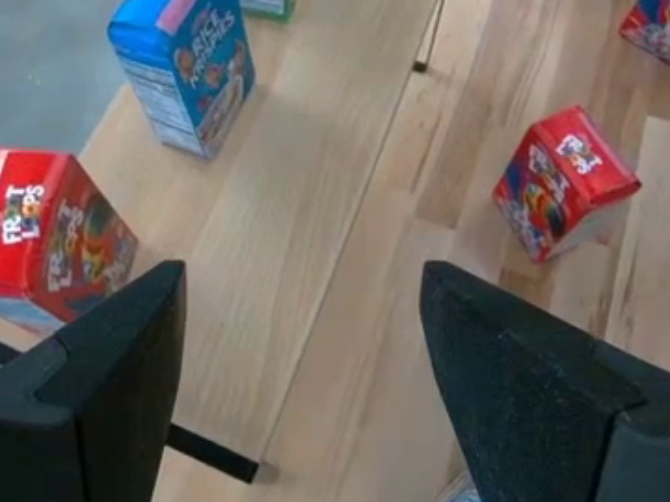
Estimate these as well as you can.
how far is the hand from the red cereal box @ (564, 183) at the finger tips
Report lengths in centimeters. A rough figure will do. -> 37 cm.
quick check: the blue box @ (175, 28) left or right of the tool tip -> Left.
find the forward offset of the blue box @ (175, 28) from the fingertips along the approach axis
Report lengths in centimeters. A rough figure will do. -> 23 cm.
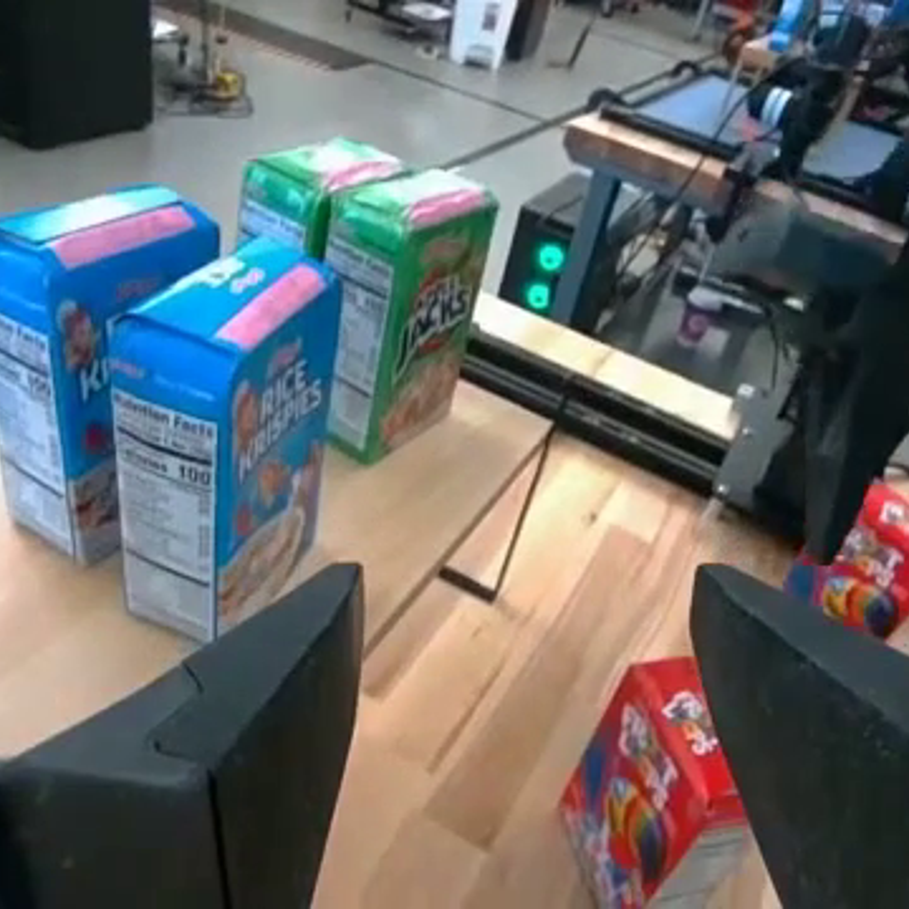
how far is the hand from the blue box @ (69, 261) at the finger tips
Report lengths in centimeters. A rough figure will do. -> 21 cm.
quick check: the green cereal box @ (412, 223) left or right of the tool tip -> Left.
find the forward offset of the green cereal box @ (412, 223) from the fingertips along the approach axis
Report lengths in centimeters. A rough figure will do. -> 25 cm.
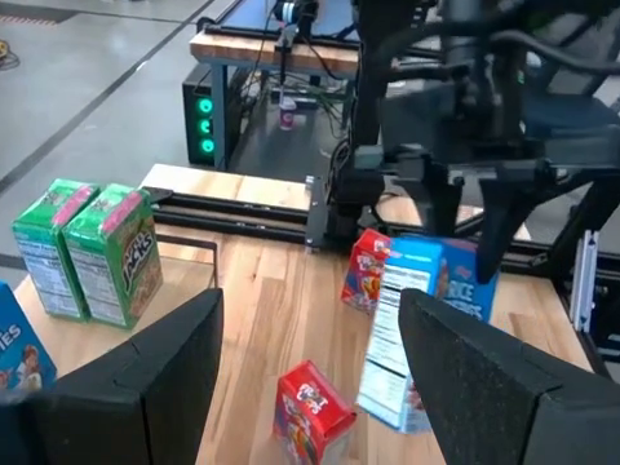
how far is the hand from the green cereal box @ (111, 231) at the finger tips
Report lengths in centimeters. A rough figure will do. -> 28 cm.
